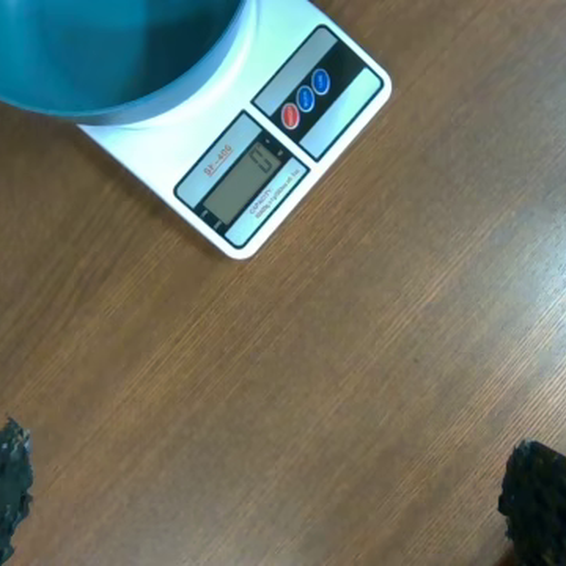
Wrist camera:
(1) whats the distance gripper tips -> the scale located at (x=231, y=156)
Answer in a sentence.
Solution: Measured at the fingertips, my distance to the scale located at (x=231, y=156) is 9.7 inches.
